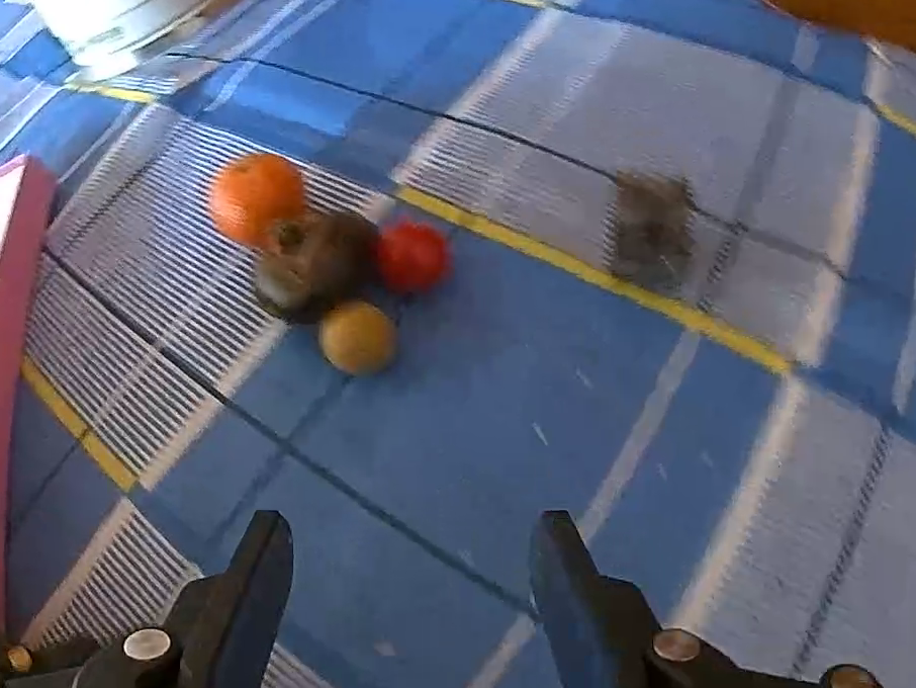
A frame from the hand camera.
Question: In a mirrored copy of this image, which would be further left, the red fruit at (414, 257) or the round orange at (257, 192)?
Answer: The red fruit.

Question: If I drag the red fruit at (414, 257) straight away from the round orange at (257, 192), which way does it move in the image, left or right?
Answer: Right.

